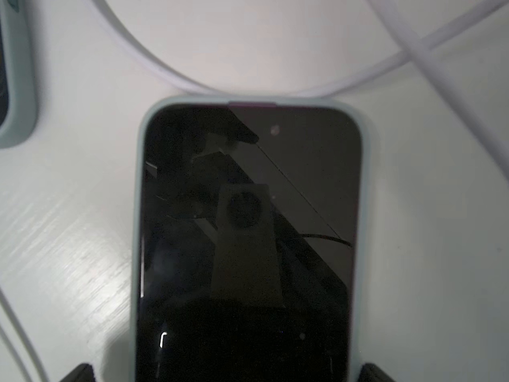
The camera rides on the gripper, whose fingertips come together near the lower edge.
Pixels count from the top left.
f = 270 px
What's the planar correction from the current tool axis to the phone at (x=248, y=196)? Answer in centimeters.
Shift 0.7 cm right and 5.6 cm up.
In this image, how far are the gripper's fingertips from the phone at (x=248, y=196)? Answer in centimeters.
I estimate 6.0 cm.
